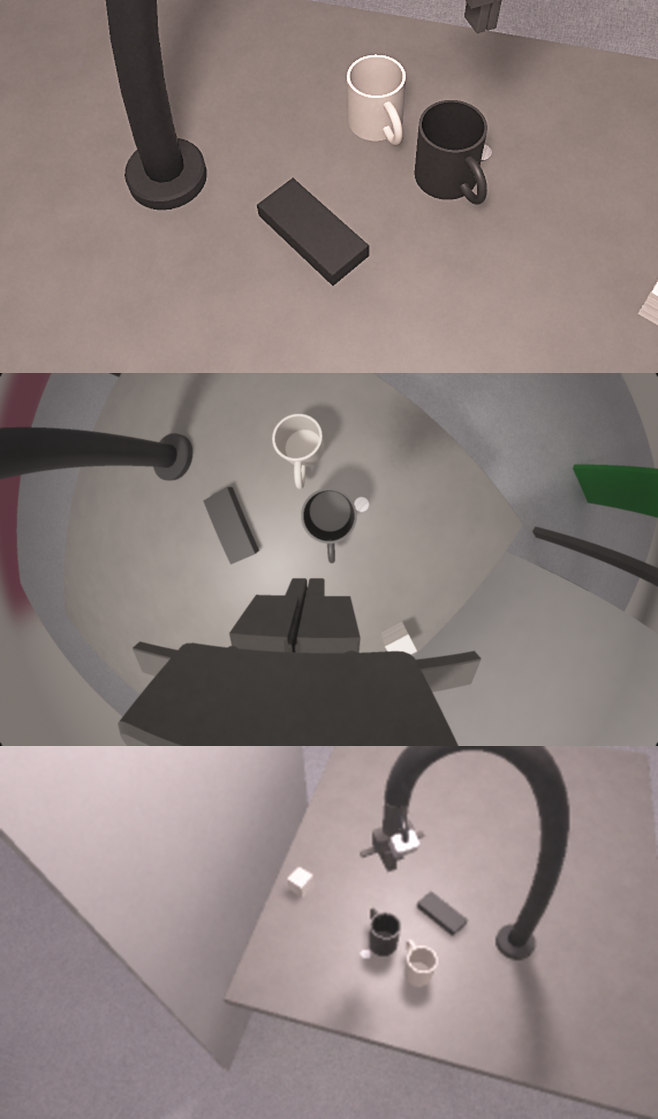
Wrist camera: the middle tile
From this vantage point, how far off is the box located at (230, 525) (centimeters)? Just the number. 35.8
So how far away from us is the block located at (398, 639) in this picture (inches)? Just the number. 15.2
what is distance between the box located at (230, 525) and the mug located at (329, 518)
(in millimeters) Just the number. 162
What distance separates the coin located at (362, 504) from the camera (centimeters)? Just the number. 36.6
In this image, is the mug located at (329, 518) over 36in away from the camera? No.
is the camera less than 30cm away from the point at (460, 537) No.
